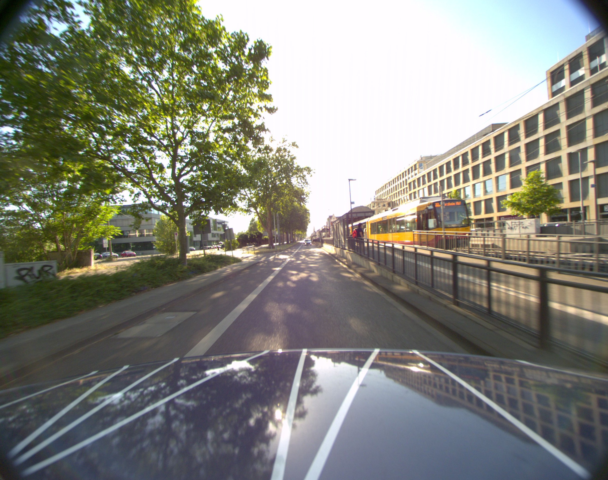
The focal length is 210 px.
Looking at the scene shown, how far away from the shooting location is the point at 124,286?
6.60 m

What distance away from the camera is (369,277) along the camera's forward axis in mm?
8168

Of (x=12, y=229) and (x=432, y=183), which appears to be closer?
(x=12, y=229)

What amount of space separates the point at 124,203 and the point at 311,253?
1655 centimetres

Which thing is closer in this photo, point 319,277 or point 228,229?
point 319,277

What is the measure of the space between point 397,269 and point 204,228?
12963 mm

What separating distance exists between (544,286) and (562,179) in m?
40.4

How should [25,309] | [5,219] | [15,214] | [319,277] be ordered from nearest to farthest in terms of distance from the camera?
[25,309] < [319,277] < [5,219] < [15,214]

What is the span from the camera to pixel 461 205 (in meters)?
12.8

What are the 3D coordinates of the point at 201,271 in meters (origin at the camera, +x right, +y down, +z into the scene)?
(-5.33, 1.53, 10.98)

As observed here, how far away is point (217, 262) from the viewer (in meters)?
14.1

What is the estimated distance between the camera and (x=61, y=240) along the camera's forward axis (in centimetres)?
1618

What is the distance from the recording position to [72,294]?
584cm

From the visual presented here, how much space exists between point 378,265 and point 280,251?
866 inches

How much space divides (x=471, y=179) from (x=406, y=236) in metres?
43.3

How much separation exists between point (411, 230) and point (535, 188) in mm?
24195

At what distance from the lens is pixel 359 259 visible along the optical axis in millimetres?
10623

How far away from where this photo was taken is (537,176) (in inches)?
1077

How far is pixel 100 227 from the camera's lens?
19.2 metres

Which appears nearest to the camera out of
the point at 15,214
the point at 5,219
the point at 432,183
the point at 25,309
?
the point at 25,309

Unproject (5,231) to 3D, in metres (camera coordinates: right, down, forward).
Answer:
(-22.05, -0.79, 15.68)

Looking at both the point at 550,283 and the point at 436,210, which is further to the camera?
the point at 436,210

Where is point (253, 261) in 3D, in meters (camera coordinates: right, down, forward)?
(-4.12, 1.55, 17.19)
